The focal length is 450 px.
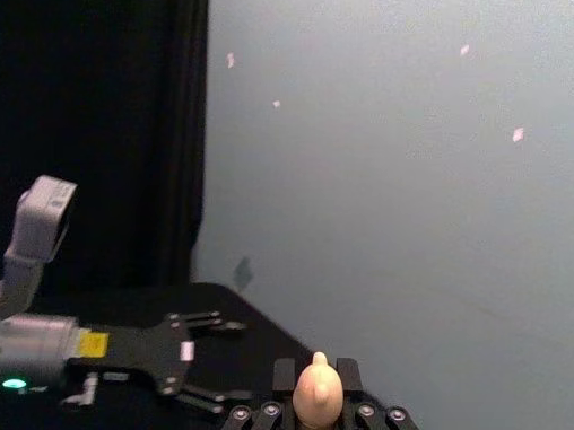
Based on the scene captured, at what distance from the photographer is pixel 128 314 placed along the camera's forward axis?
75.1 cm

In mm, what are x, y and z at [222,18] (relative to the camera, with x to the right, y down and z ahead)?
(-134, -405, 932)

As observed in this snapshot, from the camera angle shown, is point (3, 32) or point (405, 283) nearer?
point (405, 283)

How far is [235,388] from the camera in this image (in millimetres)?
576

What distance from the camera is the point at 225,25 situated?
91.9 cm

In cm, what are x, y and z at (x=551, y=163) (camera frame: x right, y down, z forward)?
(24.6, -4.8, 40.8)

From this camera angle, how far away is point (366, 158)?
60.1 cm

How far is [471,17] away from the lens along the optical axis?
1.556 ft

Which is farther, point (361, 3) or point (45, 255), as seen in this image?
point (361, 3)

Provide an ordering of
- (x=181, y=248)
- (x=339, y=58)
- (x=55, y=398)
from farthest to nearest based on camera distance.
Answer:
(x=181, y=248) > (x=339, y=58) > (x=55, y=398)

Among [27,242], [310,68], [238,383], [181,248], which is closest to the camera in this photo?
[27,242]

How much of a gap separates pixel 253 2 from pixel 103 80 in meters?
0.34

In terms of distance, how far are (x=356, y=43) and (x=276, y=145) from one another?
228mm

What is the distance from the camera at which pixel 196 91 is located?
975mm

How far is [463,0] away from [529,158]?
191mm

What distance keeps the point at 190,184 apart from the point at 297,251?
0.38 metres

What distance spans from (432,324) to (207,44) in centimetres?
76.2

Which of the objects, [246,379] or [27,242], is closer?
[27,242]

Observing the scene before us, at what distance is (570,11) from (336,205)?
35.6 cm

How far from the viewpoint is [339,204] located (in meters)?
0.65

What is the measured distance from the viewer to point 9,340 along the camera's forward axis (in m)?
0.33

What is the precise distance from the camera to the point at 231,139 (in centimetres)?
90.4

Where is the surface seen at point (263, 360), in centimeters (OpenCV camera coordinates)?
(-3.4, 21.4, 64.6)
